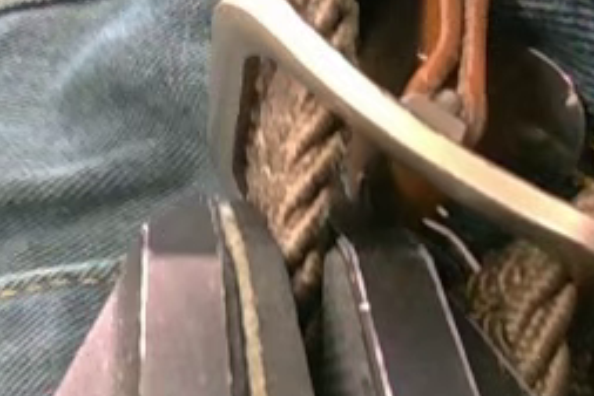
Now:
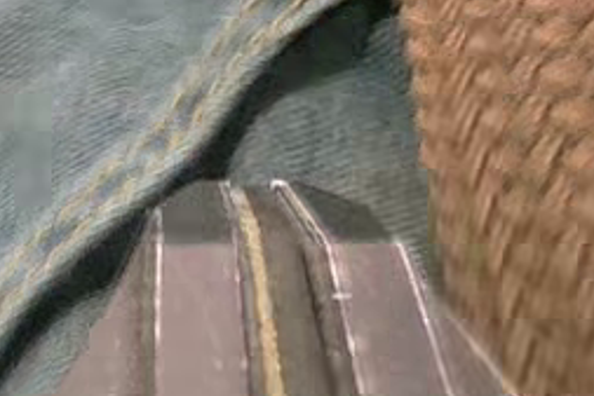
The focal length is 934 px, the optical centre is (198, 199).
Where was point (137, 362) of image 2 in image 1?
on the gripper
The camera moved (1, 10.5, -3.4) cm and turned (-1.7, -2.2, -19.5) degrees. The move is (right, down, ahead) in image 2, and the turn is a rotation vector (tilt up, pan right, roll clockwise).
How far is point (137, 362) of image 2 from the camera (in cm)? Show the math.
In image 1: it moves with the camera, so can't triangulate
Estimated depth ≈ 6.4 cm
